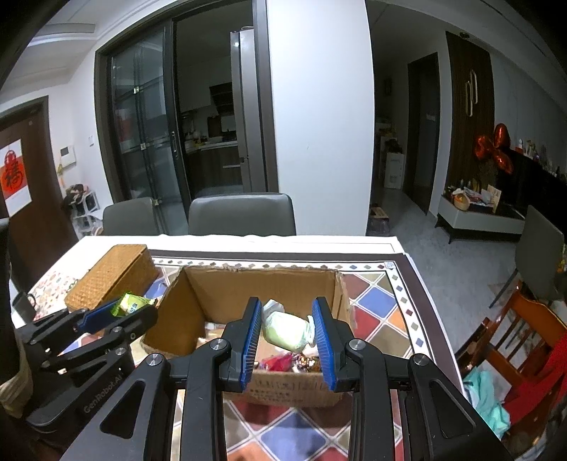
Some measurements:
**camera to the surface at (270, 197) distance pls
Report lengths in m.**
~0.678 meters.

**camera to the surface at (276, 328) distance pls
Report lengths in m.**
~0.114 meters.

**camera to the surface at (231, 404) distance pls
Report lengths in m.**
~0.254 meters.

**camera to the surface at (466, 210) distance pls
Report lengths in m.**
~1.554 meters.

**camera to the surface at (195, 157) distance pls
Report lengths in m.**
~3.144 meters.

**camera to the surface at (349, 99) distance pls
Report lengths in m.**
~1.006 meters.

